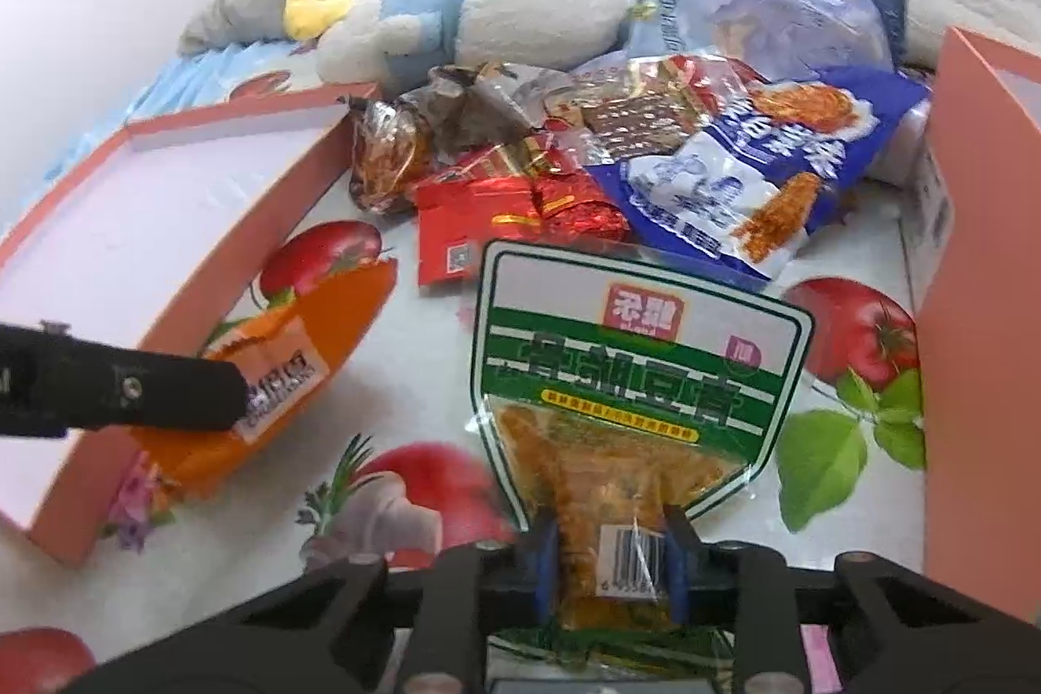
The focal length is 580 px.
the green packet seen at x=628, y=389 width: 3.2 inches
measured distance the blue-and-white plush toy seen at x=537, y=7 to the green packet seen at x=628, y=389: 11.6 inches
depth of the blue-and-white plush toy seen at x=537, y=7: 12.6 inches
